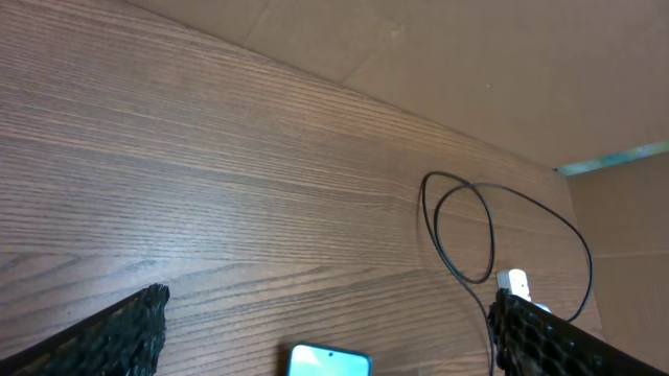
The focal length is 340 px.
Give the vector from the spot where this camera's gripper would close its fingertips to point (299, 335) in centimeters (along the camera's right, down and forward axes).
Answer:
(-3.7, 12.1, 26.0)

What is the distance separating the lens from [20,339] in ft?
0.773

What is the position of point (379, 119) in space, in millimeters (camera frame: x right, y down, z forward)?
(68, -106, 521)

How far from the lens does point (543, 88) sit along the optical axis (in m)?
0.524

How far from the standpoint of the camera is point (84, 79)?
301 mm

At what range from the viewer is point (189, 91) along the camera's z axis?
0.356m

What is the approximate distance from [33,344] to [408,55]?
466mm

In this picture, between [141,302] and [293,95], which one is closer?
[141,302]

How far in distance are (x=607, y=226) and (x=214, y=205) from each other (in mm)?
922

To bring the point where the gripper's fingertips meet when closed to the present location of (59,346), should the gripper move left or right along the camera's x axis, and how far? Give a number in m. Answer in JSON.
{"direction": "left", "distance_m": 0.050}

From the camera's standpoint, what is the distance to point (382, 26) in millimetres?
393

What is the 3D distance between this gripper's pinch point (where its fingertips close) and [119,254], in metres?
0.261

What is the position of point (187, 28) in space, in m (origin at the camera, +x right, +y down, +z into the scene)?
(-0.164, -0.178, 0.374)

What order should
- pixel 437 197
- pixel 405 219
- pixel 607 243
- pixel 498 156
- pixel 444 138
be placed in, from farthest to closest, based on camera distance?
pixel 607 243 > pixel 498 156 > pixel 444 138 > pixel 437 197 > pixel 405 219

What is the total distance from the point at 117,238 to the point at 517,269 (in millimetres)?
598

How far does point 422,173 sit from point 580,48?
10.40 inches

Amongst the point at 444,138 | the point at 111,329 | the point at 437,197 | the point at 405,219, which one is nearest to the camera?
the point at 111,329

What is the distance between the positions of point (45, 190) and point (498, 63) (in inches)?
20.62

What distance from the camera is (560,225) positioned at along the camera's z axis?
803 mm

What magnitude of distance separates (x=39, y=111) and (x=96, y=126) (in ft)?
0.131

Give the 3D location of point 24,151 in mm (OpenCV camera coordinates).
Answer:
(-244, -29, 264)

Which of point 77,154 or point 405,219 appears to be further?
point 405,219

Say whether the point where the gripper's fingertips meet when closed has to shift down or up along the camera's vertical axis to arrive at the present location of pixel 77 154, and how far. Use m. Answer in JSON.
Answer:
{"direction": "up", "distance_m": 0.063}

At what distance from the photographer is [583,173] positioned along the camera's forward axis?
2.901 ft

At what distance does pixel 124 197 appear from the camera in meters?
0.295

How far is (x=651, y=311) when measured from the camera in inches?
28.72

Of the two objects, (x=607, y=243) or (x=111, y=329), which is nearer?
(x=111, y=329)
